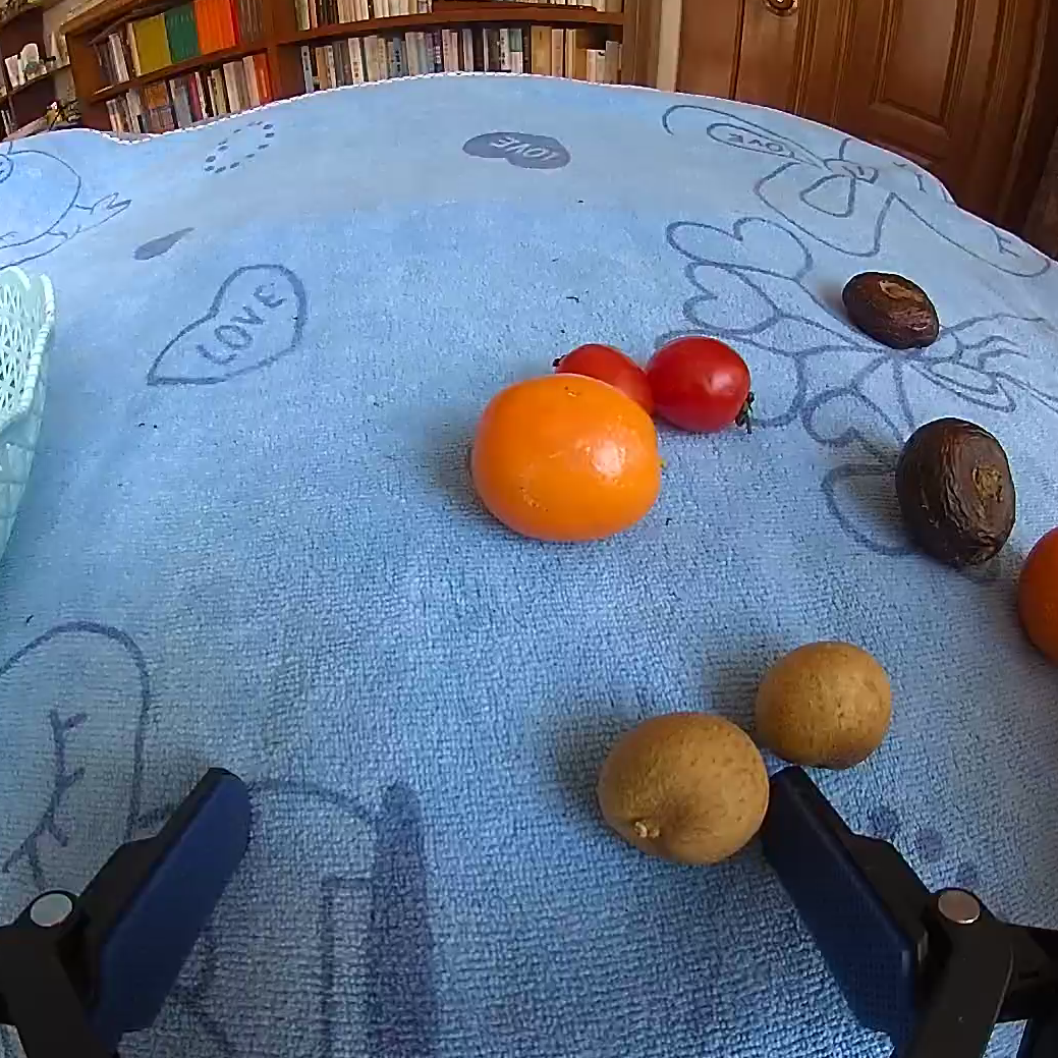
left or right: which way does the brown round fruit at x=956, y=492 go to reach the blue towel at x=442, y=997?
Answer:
left
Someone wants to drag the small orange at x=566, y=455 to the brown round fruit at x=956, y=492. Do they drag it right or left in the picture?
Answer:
right
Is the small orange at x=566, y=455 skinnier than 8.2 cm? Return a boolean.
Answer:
true
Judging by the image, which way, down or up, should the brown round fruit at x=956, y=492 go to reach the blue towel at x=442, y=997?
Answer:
down
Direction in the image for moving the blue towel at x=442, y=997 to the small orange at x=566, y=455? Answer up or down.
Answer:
up
